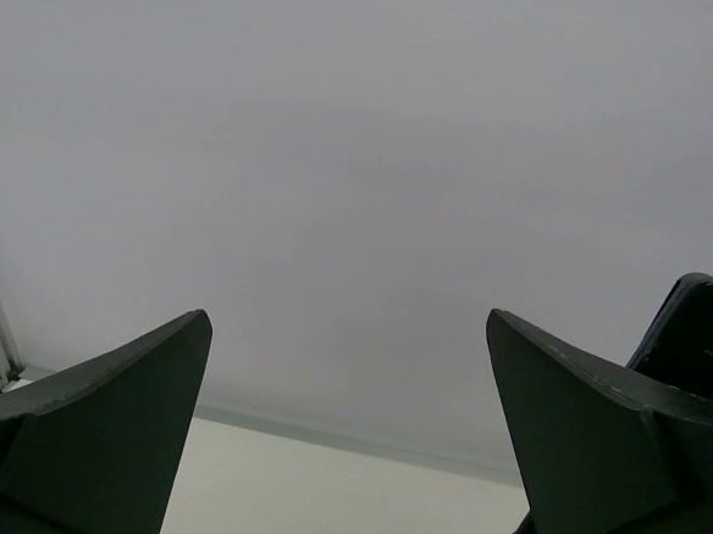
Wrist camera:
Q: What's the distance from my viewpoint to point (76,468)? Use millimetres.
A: 78 millimetres
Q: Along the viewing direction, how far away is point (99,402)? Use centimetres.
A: 8.5 centimetres
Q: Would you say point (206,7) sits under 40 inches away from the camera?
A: yes
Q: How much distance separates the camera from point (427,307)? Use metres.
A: 0.514 metres
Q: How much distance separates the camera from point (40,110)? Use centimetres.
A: 49.1 centimetres
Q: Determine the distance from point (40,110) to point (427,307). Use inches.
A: 17.9 inches
